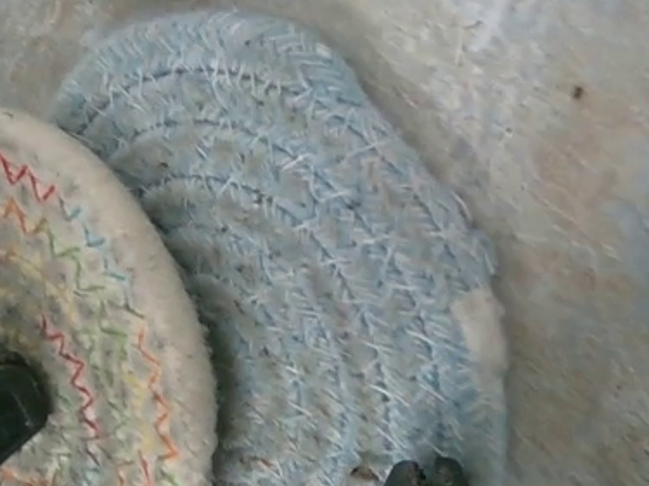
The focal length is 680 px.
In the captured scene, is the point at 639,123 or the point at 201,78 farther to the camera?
the point at 201,78

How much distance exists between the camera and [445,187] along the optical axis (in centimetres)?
9.0

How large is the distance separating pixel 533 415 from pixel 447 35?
52mm

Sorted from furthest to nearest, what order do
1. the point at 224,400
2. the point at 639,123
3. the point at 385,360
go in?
the point at 224,400 → the point at 385,360 → the point at 639,123

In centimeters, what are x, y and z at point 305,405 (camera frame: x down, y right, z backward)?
(2.5, -0.3, -10.6)

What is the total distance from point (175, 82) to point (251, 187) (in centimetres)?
2.2

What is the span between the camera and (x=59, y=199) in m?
0.116

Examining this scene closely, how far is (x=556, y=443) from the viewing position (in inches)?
3.43

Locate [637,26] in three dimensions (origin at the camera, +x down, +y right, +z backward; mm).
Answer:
(-25, 36, -73)

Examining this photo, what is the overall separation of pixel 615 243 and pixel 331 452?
0.175 feet

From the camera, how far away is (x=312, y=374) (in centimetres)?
10.3

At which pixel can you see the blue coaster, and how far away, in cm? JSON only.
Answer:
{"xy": [286, 265], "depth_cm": 10.2}

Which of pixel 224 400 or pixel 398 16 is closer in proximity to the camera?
pixel 398 16

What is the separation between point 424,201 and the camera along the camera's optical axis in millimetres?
89

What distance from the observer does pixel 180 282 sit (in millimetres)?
110

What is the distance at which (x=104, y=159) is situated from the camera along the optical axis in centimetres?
12.1

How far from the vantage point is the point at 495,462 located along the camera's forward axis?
91mm

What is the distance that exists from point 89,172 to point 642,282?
0.085 meters
